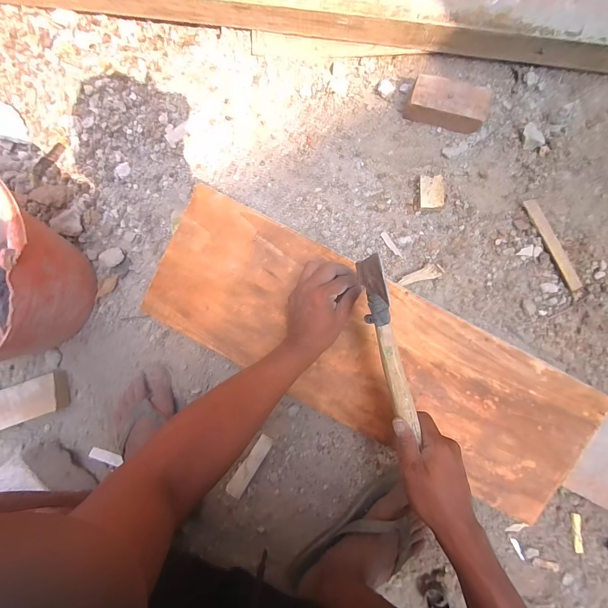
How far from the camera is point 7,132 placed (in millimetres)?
533

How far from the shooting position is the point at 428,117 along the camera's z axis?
1.675ft

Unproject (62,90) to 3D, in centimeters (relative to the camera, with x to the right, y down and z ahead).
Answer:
(-43.0, -38.0, 54.2)

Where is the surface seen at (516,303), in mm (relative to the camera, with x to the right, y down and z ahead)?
(354, 0, 506)

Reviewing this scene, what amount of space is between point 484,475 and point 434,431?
17.4 centimetres

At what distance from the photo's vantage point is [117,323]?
518mm

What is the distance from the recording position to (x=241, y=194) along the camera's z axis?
1.712 feet

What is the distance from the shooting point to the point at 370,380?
47.2 centimetres

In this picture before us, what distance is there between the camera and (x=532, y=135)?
1.645ft

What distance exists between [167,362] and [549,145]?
72.8cm

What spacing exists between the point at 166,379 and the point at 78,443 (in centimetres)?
19.5

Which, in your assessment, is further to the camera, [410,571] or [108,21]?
[108,21]

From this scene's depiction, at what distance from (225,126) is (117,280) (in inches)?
12.84

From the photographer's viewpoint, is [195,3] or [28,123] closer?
[195,3]

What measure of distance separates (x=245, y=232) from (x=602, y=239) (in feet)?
1.91

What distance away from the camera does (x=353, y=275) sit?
43.3 centimetres

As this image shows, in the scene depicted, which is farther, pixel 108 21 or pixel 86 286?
pixel 108 21

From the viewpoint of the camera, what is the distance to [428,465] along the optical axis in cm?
34.4

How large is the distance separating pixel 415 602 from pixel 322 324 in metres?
0.48

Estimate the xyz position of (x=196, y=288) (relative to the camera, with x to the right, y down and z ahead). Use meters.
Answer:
(-0.171, -0.025, 0.487)

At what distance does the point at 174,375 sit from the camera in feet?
1.64
